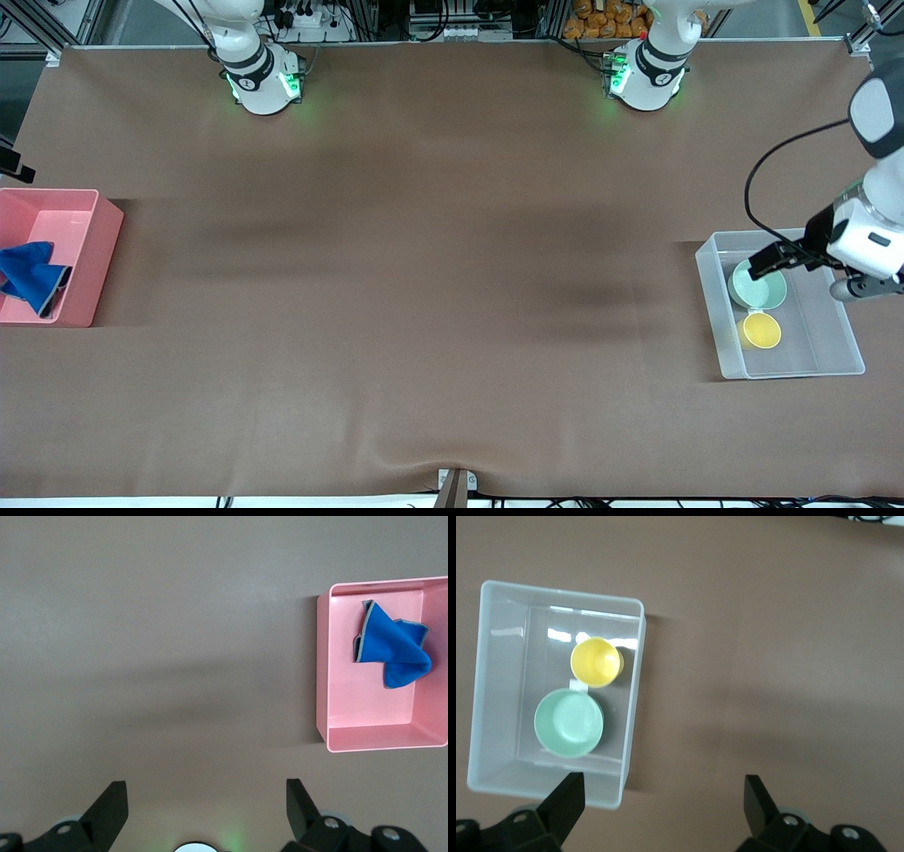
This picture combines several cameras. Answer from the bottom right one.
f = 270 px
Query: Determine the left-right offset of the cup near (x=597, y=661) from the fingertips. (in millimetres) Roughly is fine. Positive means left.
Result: +138
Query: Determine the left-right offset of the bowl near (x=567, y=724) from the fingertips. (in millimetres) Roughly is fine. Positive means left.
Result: +206
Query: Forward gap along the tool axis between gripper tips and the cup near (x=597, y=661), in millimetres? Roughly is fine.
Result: 313
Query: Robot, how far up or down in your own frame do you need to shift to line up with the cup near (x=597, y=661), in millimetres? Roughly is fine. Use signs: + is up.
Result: +80
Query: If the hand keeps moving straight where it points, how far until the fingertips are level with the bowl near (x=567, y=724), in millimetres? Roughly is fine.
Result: 341
